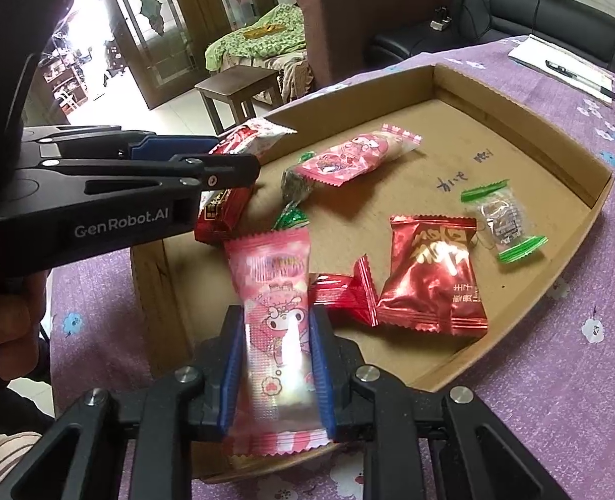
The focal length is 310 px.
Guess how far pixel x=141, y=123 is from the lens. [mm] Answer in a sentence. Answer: Pixel x=141, y=123 has a depth from the camera of 2285 mm.
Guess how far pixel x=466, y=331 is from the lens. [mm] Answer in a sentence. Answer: Pixel x=466, y=331 has a depth from the camera of 122 mm.
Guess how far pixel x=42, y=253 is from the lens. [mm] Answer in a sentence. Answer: Pixel x=42, y=253 has a depth from the camera of 61 mm.
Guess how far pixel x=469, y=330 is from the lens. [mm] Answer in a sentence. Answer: Pixel x=469, y=330 has a depth from the camera of 121 mm.
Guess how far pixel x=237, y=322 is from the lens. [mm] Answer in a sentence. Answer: Pixel x=237, y=322 has a depth from the camera of 107 mm.
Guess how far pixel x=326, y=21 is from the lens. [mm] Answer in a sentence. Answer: Pixel x=326, y=21 has a depth from the camera of 988 mm.
